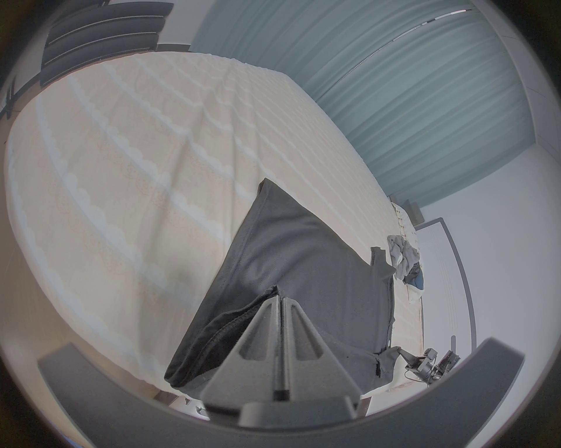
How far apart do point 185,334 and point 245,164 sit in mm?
238

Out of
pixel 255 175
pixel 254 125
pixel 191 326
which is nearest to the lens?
pixel 191 326

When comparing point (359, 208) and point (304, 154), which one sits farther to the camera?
point (359, 208)

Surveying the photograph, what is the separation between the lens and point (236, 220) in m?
0.188

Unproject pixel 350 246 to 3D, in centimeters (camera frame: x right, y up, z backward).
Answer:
(17.8, -5.4, -35.9)

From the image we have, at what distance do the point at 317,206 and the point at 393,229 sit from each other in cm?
86.1

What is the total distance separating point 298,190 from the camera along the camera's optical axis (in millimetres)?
301

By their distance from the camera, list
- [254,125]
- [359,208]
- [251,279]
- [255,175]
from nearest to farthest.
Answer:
1. [251,279]
2. [255,175]
3. [254,125]
4. [359,208]

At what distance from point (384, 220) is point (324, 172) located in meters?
0.583

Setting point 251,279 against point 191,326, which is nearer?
point 191,326

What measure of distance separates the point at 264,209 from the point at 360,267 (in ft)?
0.895

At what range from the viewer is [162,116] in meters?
0.162

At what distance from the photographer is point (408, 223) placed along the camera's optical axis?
3.685 ft

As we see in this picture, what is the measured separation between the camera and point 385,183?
1.419m

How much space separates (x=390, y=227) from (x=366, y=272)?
2.208 ft

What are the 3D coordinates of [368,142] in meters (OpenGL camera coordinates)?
(0.844, 0.785, -1.198)

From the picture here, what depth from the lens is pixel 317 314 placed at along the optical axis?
0.670 ft

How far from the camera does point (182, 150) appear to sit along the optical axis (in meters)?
0.163

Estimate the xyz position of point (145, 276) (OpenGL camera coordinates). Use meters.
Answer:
(-0.120, -0.047, -0.104)

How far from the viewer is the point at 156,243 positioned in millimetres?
120

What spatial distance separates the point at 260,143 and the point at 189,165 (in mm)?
161

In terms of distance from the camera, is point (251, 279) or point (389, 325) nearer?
point (251, 279)

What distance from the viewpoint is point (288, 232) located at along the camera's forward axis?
0.225 meters
